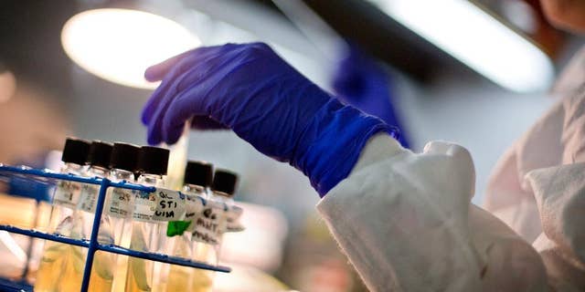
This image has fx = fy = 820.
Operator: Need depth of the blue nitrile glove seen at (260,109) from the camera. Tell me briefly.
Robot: Somewhere near 638 mm.
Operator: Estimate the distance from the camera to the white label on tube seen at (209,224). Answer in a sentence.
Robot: The camera is 670 mm from the white label on tube seen at (209,224).
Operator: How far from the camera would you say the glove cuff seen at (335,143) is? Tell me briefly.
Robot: About 613 mm from the camera.
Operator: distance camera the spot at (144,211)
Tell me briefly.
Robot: Depth: 614 mm.
